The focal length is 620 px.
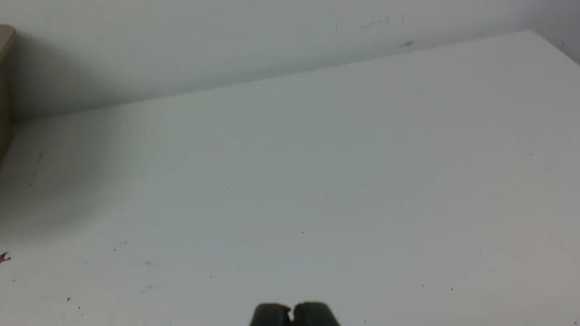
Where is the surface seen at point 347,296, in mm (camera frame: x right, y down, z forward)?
(32, 74, 342)

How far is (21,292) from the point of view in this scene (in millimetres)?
376

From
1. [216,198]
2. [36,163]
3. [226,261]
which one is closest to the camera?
[226,261]

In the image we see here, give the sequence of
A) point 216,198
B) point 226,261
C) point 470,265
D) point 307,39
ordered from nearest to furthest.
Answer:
point 470,265 < point 226,261 < point 216,198 < point 307,39

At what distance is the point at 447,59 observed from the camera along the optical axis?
0.579m

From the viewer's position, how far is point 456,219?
0.385m

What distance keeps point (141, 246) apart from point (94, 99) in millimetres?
233

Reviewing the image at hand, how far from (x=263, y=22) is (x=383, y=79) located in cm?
11.9

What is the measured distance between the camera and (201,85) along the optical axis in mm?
590

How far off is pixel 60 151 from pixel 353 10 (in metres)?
0.286

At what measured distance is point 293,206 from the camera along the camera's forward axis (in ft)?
1.364

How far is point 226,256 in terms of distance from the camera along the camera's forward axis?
1.254 feet

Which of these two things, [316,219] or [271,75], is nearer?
[316,219]

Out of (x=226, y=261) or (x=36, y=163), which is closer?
(x=226, y=261)

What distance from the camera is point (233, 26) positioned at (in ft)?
1.853

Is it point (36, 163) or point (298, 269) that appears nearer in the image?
point (298, 269)

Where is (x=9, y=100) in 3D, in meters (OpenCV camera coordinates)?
(-0.248, -0.055, 0.550)

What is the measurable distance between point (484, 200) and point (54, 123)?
383mm

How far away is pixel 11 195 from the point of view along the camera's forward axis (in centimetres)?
47.3

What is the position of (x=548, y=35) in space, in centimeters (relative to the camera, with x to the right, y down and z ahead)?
(24.8, -12.2, 61.3)

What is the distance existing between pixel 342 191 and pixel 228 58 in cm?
21.6

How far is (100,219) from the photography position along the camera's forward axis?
430 mm

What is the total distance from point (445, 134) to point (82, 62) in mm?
325
